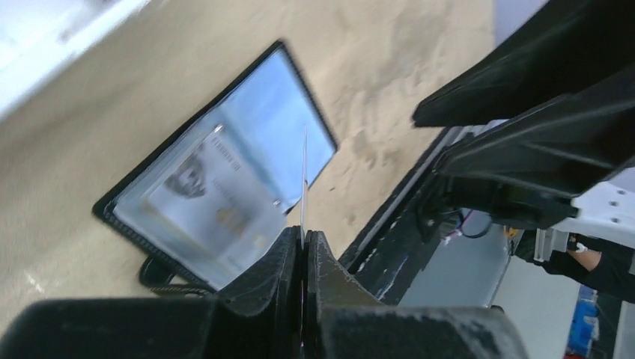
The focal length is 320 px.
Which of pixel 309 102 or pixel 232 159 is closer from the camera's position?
pixel 232 159

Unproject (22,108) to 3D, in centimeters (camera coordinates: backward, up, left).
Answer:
(-13.4, 3.1, 12.6)

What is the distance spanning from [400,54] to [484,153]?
0.226 metres

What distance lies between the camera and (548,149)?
0.153 meters

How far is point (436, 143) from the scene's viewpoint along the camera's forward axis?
45.0 cm

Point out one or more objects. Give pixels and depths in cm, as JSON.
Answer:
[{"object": "card holder", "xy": [225, 168], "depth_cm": 19.1}]

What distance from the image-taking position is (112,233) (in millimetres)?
167

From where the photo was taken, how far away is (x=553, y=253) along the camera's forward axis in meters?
1.424

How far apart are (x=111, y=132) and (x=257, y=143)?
84 millimetres

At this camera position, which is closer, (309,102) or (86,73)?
(86,73)

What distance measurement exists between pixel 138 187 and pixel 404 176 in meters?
0.305

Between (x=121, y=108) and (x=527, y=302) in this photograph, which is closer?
(x=121, y=108)

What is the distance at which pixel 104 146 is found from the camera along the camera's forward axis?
0.517 ft

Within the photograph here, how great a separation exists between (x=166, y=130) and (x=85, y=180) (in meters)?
0.046

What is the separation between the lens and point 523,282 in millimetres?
2662

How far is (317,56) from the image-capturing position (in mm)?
253

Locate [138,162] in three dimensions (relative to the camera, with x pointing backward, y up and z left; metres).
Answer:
(-0.171, 0.011, 0.098)

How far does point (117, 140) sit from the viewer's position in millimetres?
162
